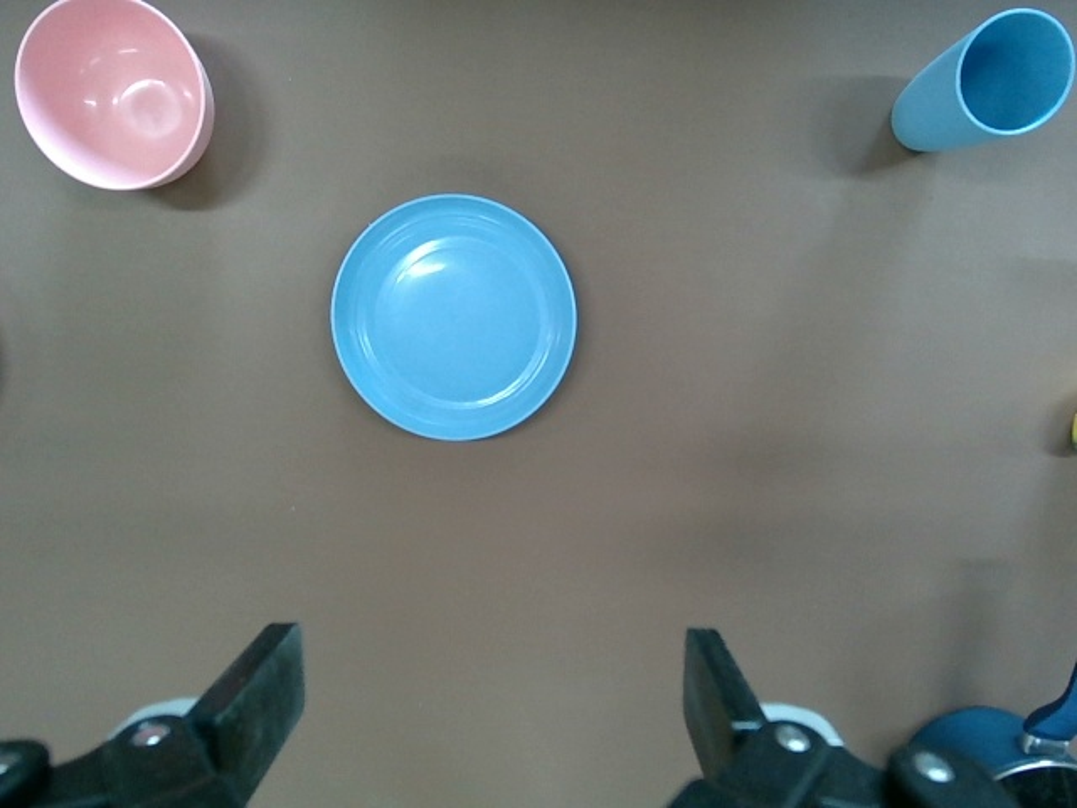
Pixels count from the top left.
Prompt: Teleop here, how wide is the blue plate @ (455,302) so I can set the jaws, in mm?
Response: 200 mm

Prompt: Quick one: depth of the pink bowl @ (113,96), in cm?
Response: 51.1 cm

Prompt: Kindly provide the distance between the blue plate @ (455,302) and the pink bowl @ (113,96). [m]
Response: 0.312 m

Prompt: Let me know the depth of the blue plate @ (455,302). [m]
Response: 0.546 m

